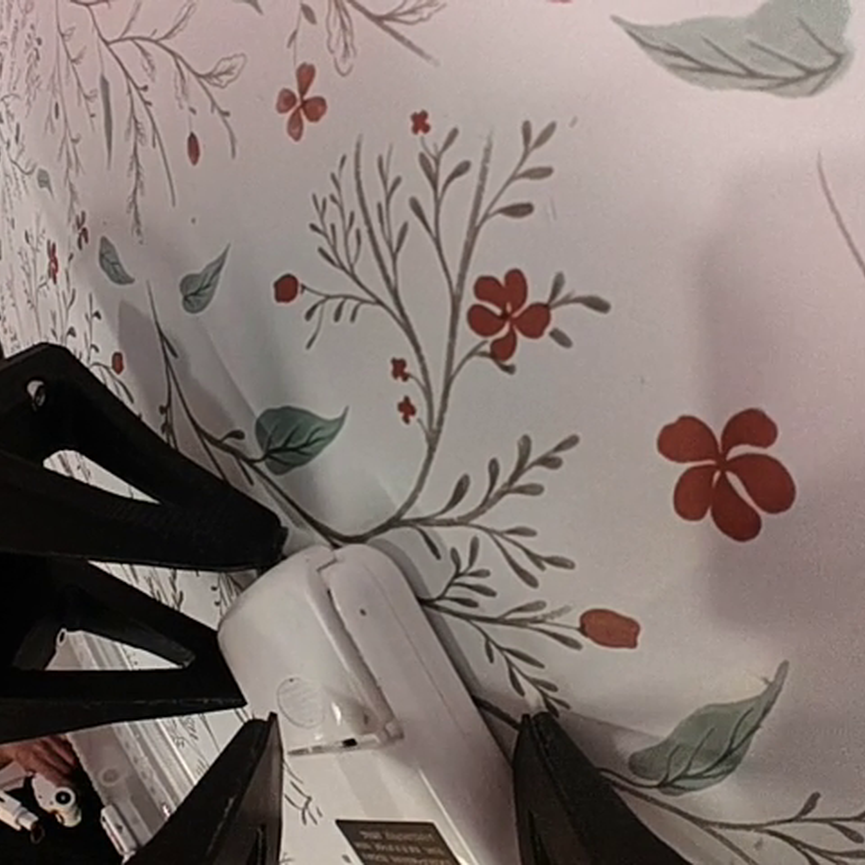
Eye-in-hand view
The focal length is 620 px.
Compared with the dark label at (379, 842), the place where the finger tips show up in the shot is higher.
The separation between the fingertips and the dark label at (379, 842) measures 3.3 centimeters.
